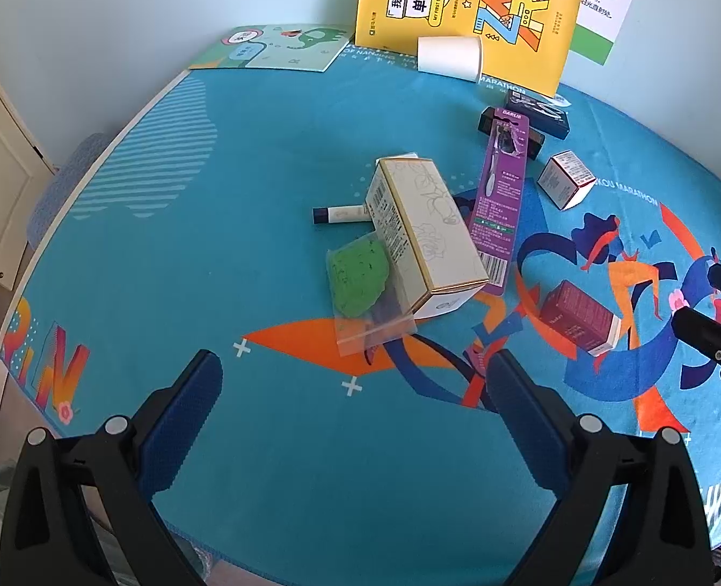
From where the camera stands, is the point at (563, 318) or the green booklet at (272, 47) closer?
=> the point at (563, 318)
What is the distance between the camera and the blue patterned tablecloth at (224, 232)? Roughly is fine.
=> 27 centimeters
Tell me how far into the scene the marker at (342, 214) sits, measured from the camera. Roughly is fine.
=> 27 centimeters
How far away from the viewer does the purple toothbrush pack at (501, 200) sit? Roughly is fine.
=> 27 centimeters
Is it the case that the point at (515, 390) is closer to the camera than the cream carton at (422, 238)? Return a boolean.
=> true
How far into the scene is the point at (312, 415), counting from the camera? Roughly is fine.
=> 22 centimeters
